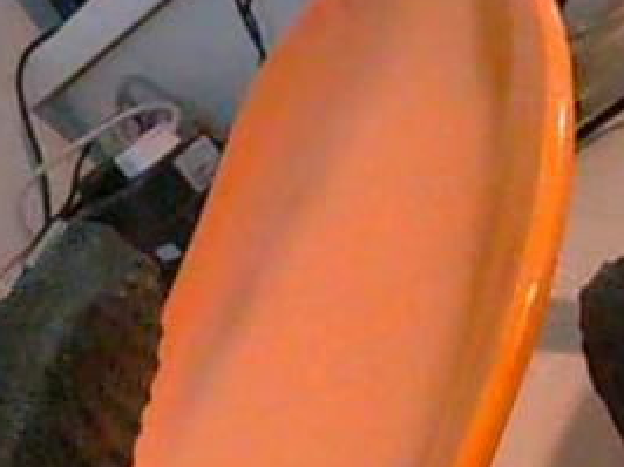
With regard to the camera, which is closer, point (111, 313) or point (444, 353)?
point (111, 313)

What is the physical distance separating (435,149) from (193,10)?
1.746 ft

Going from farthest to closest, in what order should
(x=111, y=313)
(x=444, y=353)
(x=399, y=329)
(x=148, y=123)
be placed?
(x=148, y=123) > (x=399, y=329) > (x=444, y=353) > (x=111, y=313)

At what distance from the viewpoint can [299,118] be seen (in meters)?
0.275

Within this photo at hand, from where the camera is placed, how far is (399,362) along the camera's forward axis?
0.553 ft

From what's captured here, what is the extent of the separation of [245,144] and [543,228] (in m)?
0.202

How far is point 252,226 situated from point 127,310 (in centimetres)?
18.5

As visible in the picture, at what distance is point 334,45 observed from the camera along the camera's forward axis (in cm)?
26.6

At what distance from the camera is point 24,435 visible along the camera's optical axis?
67 mm

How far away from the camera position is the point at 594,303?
4.19 inches

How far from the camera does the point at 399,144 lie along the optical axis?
210mm

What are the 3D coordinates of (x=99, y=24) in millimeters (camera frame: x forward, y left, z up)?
(747, 170, 167)

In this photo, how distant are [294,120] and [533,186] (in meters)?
0.164

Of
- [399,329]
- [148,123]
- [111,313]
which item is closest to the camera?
[111,313]

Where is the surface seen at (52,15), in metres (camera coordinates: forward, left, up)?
(0.892, 0.248, 0.209)

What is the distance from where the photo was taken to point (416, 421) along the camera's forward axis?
0.153 metres

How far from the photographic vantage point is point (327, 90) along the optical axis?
26.1cm

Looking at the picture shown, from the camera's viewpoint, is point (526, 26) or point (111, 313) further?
point (526, 26)

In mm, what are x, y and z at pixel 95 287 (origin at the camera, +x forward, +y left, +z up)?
(87, 20, -5)

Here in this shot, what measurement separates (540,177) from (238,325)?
0.495ft

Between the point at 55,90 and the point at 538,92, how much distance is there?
76.5 cm

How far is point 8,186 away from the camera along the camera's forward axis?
844 mm
